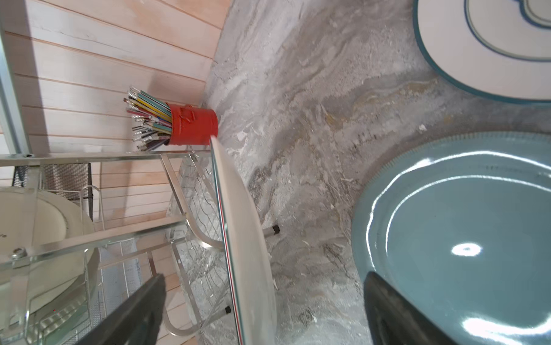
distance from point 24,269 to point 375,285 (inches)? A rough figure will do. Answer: Approximately 13 in.
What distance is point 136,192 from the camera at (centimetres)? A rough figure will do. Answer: Depth: 75 cm.
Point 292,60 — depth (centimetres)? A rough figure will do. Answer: 34 cm from the camera.
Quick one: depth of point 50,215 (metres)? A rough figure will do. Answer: Depth: 0.26 m.
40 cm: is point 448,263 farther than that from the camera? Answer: no
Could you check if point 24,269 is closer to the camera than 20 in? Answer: yes
